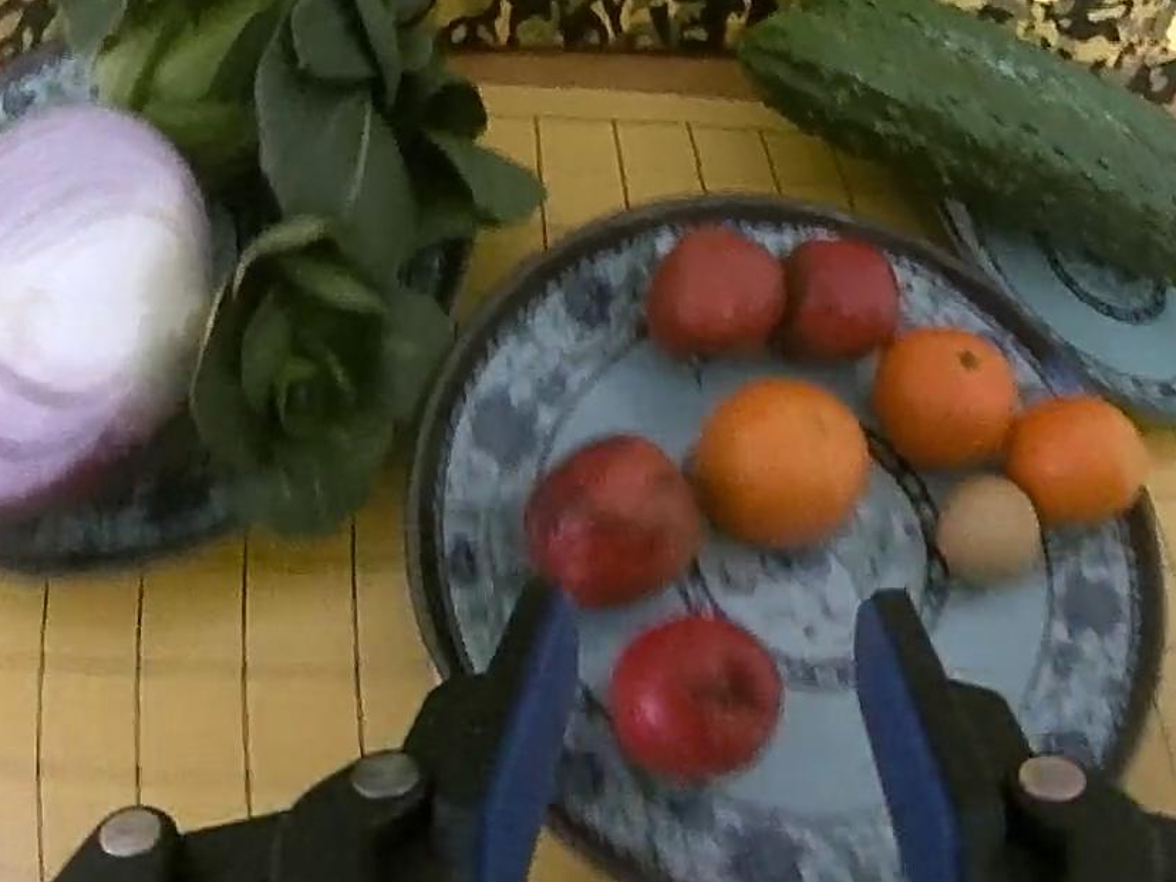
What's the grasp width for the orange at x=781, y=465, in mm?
My estimate is 34 mm.

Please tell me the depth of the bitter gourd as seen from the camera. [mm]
Approximately 215 mm.

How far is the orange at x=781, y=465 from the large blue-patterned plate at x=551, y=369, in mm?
About 58 mm apart.

